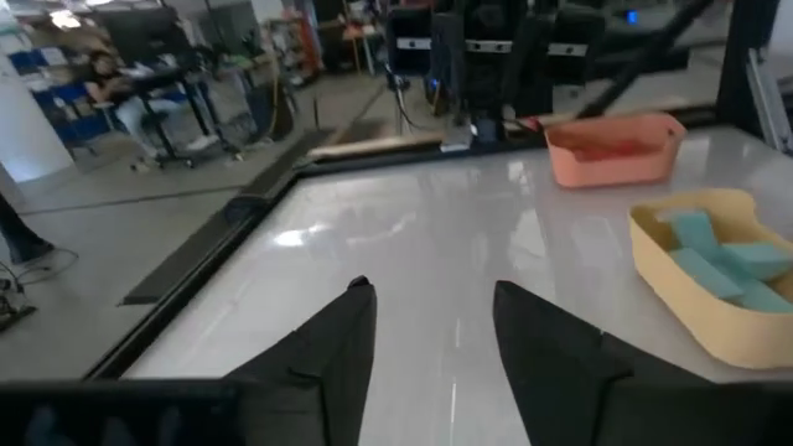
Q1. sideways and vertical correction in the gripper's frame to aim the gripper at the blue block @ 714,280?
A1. right: 223 mm / down: 83 mm

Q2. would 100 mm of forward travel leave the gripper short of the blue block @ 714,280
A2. yes

